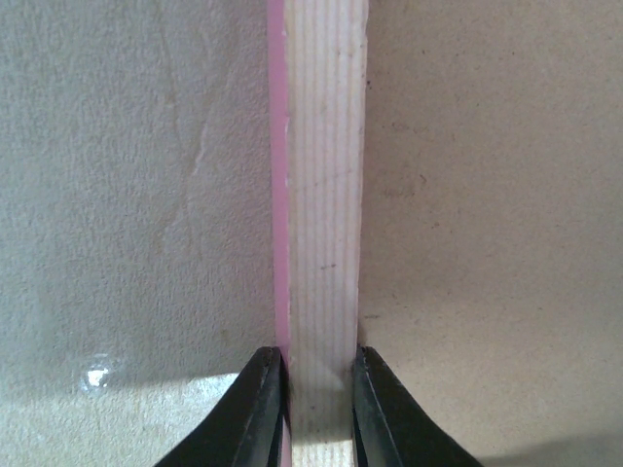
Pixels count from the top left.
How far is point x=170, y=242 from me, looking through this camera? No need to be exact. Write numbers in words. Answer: three inches
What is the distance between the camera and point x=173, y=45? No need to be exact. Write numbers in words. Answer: three inches
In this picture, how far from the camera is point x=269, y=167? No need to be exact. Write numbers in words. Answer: three inches
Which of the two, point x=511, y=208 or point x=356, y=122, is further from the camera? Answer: point x=511, y=208
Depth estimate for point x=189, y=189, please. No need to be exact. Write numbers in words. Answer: three inches
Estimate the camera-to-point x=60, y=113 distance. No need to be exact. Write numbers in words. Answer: three inches
